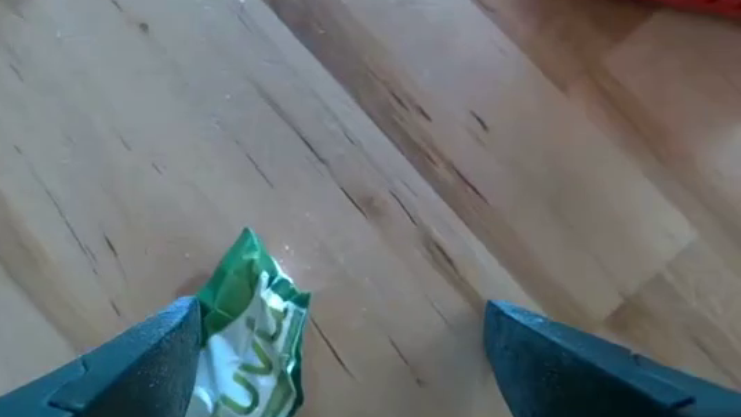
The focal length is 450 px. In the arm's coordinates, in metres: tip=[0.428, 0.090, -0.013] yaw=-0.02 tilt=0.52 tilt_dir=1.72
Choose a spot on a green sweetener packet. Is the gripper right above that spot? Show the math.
Green sweetener packet: pixel (246, 403)
Where the gripper would land: (351, 317)
Offset right in the image ~ -0.024 m
Offset up in the image ~ -0.019 m
Image right, in the arm's axes = (cos(yaw), sin(yaw)) = (cos(-0.02), sin(-0.02)) = (1.000, -0.020)
Image up, in the arm's axes = (-sin(yaw), cos(yaw)) = (0.020, 1.000)
Move = offset right * image right + offset up * image up = -0.024 * (1.000, -0.020) + (-0.019) * (0.020, 1.000) = (-0.024, -0.019) m
New position = tip + move = (0.428, 0.090) + (-0.024, -0.019) = (0.404, 0.071) m
Distance to move = sqrt((-0.024)**2 + (-0.019)**2) = 0.031 m
Lined up (within 0.02 m)? 0.031 >= 0.02, so no
